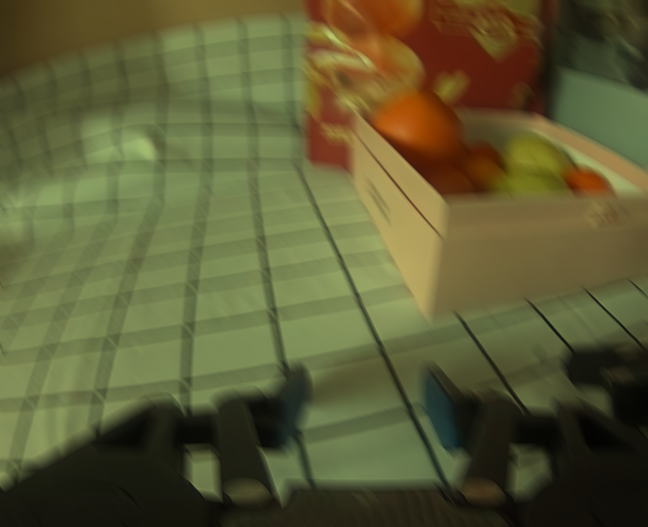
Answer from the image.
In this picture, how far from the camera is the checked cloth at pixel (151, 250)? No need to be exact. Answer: 11 inches
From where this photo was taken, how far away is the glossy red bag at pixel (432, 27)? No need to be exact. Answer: 12 inches
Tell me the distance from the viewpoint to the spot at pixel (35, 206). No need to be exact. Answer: 13 inches
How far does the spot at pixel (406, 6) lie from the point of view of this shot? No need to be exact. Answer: 12 inches
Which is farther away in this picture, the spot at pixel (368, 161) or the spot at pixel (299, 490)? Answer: the spot at pixel (368, 161)
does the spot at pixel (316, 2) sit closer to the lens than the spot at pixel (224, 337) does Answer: no
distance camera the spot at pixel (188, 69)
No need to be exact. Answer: 15 inches
